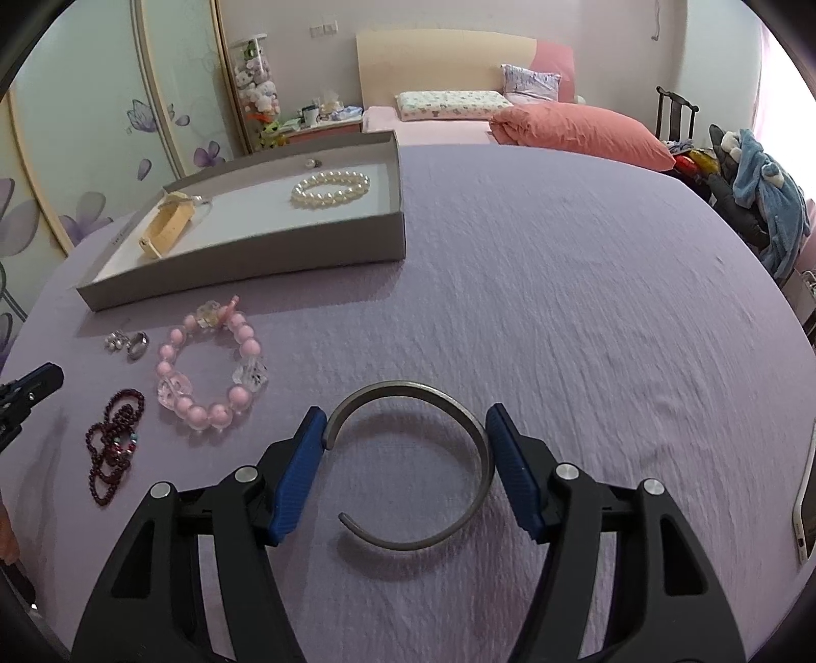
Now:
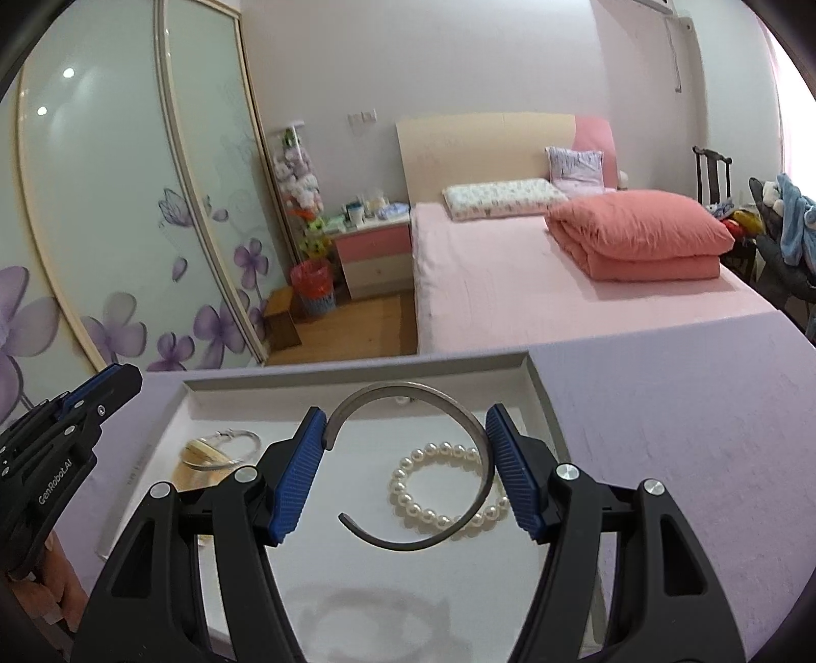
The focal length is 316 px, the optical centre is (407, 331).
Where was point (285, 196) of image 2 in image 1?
[244, 102]
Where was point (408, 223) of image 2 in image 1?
[360, 122]
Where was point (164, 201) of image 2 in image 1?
[132, 110]
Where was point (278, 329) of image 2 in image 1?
hidden
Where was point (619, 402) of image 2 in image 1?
[466, 165]
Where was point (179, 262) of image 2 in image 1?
[144, 163]
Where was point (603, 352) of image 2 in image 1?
[465, 148]
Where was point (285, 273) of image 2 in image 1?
hidden
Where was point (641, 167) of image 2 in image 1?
[601, 95]
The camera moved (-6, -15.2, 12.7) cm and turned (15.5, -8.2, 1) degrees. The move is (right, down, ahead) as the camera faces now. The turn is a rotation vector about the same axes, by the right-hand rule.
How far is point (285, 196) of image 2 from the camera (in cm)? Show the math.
Same point in image 1: (244, 102)
Lens distortion: too large to triangulate
Estimated depth ≈ 177.8 cm
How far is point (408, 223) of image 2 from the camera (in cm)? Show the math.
Same point in image 1: (360, 122)
Lens distortion: too large to triangulate
Estimated depth ≈ 172.8 cm
